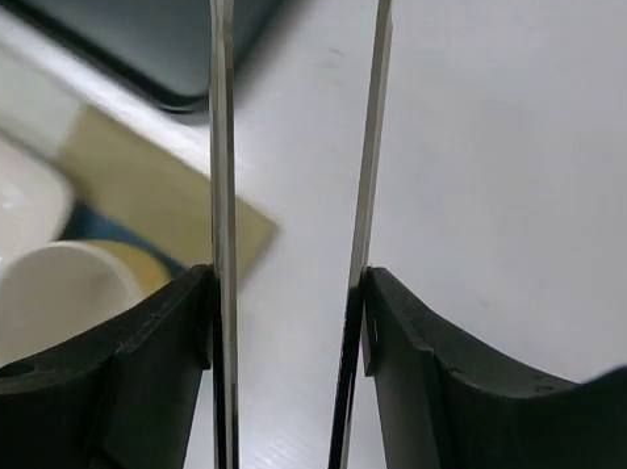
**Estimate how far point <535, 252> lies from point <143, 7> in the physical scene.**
0.321 m

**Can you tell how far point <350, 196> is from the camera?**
0.354 m

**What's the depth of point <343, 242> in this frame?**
0.355 m

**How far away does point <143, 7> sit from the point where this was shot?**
0.349 m

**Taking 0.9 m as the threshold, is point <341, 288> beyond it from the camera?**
no

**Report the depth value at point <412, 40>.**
0.353 m

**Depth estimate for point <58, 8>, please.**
0.347 m

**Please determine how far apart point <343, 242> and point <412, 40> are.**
0.149 m

